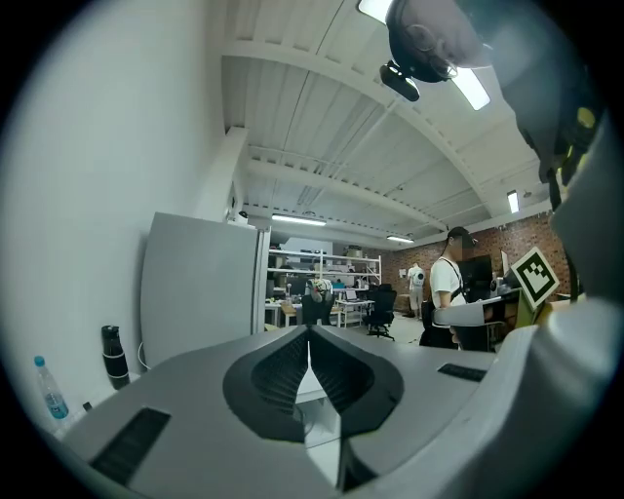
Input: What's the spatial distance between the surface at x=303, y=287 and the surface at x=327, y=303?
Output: Looks like 0.91 m.
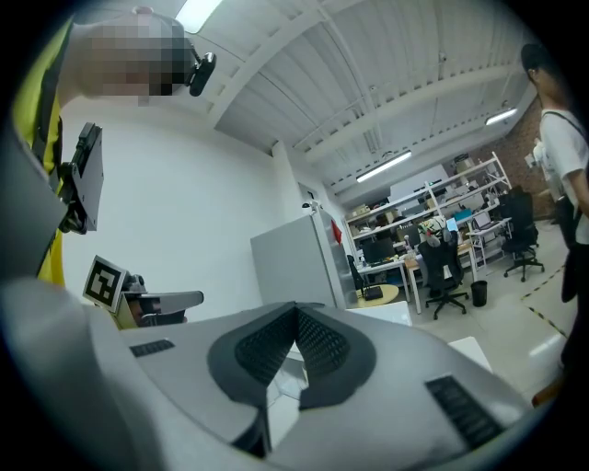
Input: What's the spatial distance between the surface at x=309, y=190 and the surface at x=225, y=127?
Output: Looks like 1.35 m.
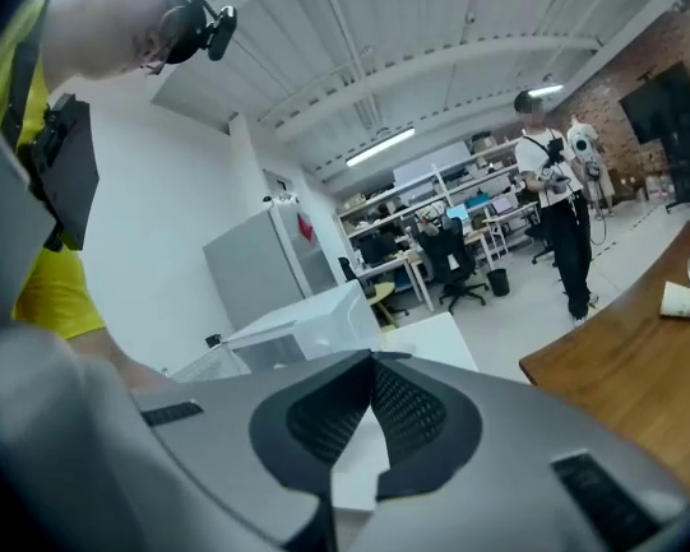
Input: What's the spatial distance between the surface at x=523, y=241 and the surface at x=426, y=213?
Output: Looks like 2.80 m.
